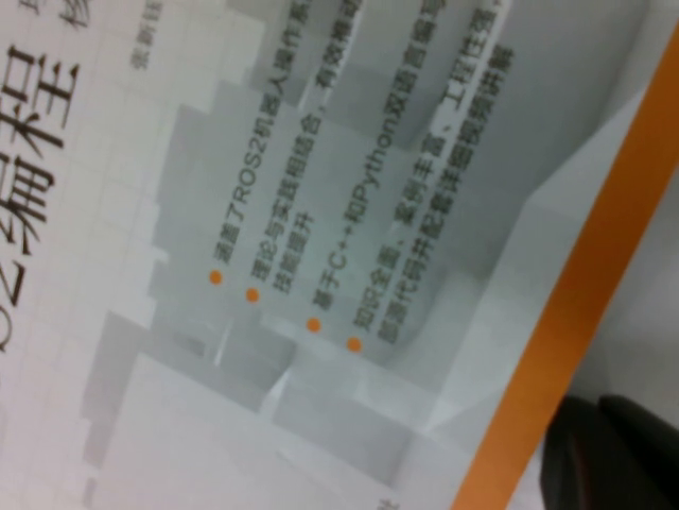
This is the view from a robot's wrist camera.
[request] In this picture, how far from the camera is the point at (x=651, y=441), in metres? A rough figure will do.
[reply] 0.10 metres.
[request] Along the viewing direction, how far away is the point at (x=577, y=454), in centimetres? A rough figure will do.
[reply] 10 centimetres.
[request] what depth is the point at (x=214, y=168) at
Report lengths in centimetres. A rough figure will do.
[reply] 14 centimetres.
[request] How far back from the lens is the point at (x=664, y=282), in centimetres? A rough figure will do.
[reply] 11 centimetres.
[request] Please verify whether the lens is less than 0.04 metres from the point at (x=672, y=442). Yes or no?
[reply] No.
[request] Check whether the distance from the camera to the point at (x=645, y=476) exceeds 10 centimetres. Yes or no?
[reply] No.
